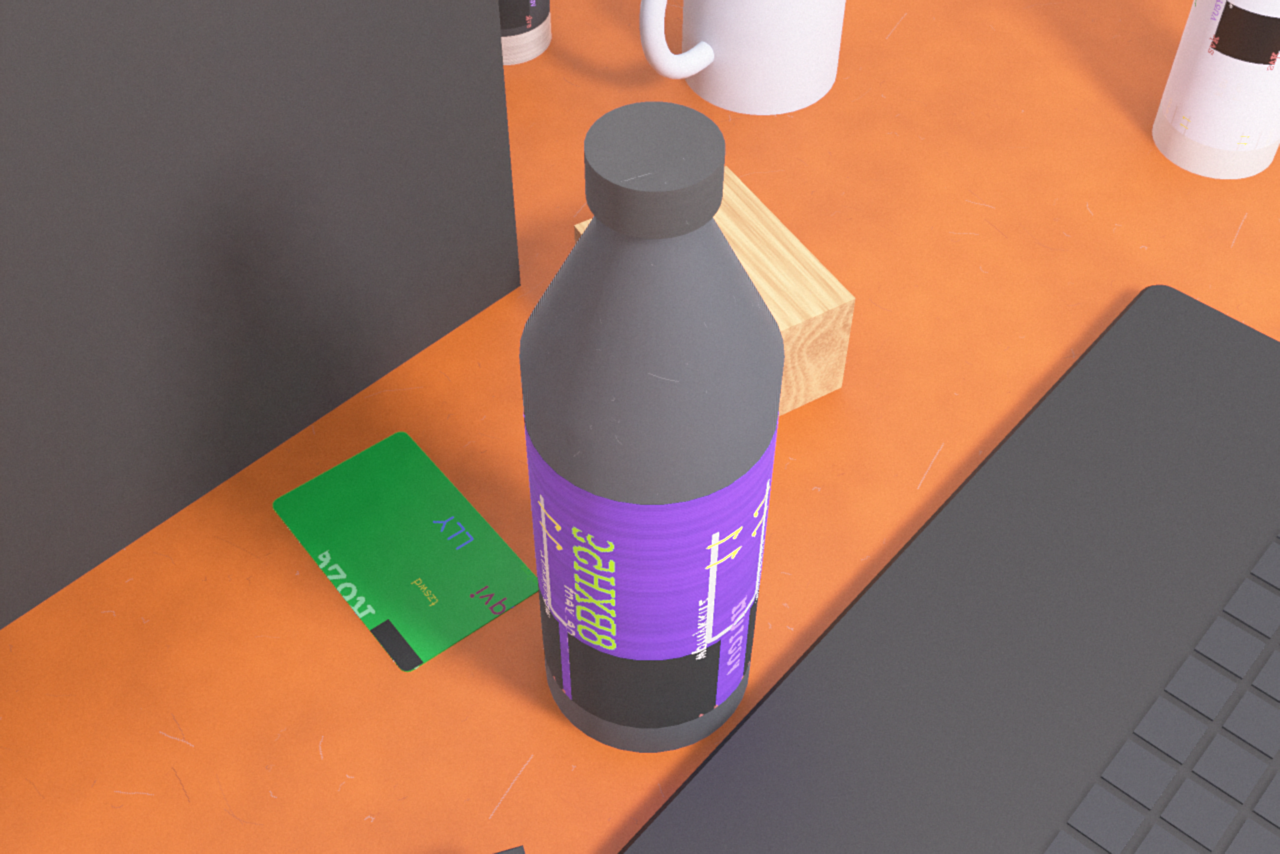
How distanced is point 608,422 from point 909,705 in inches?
6.38

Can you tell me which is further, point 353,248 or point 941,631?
point 353,248

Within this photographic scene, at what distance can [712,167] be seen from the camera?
31.2 cm

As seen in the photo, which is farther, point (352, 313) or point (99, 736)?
point (352, 313)

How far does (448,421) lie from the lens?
0.537 m

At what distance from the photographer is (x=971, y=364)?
1.825ft

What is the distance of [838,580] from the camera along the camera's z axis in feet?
1.618

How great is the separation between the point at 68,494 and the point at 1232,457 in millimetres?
383

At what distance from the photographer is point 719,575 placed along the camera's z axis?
1.281 ft

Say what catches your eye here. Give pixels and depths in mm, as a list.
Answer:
- card [405, 550]: 499 mm

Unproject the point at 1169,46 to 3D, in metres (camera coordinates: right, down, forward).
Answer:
(0.242, -0.174, 0.686)

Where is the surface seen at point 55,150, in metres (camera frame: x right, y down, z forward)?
(-0.154, -0.073, 0.395)

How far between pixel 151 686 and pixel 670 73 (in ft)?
1.059

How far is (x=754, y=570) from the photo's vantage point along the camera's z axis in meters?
0.410

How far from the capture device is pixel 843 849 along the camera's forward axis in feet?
1.376

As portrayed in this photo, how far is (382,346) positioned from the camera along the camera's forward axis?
1.775 ft

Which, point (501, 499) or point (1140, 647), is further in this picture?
point (501, 499)

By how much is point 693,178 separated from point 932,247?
0.307 metres
